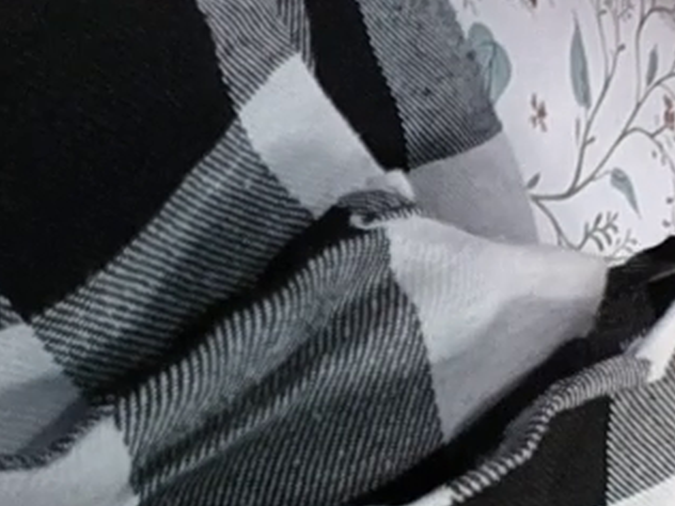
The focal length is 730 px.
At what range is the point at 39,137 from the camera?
6.7 cm

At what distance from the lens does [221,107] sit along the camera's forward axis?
0.088 meters

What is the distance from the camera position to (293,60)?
3.95 inches

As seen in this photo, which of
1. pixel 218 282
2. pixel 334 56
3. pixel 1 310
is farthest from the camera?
pixel 334 56

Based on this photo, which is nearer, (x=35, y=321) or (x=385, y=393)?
(x=35, y=321)

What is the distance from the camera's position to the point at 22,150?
0.216 feet

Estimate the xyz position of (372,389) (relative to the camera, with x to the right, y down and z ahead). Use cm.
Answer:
(0.4, 1.7, 8.8)

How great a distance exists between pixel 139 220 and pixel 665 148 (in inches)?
9.90

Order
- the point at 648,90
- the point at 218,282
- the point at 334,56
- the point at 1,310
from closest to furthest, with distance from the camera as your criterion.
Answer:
the point at 1,310 < the point at 218,282 < the point at 334,56 < the point at 648,90

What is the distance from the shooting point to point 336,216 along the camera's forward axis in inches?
3.67

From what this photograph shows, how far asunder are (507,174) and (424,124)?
25 mm

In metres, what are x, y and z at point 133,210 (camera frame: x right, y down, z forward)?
(-0.022, -0.005, 0.077)

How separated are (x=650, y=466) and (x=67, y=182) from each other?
0.335 ft

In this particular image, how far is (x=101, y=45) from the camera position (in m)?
0.073

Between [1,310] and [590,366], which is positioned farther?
[590,366]

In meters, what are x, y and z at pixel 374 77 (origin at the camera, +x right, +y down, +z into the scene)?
(0.006, -0.028, 0.115)

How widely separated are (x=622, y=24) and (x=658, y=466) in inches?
7.55

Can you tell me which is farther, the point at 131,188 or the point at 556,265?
the point at 556,265

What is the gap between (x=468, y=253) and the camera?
0.096 meters

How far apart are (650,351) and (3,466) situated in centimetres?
8.4

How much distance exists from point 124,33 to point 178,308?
3.2cm

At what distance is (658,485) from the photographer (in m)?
0.116

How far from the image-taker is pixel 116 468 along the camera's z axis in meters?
0.071
